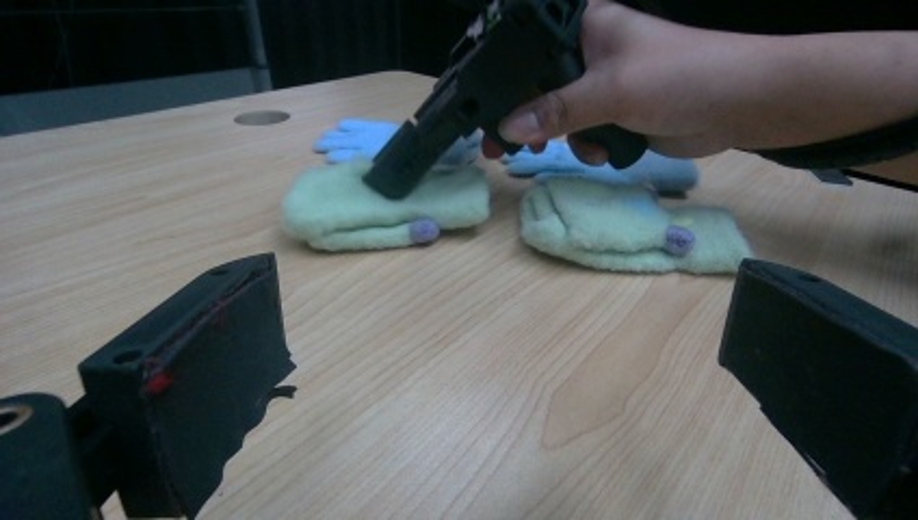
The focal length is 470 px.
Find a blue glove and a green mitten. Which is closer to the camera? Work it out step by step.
Blue glove: pixel (667, 174), depth ≈ 31.9 cm
Green mitten: pixel (343, 217), depth ≈ 23.8 cm
Compare the depths: 23.8 < 31.9
Answer: green mitten
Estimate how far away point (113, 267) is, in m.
0.227
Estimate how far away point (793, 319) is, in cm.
7.4
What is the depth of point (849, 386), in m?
0.065
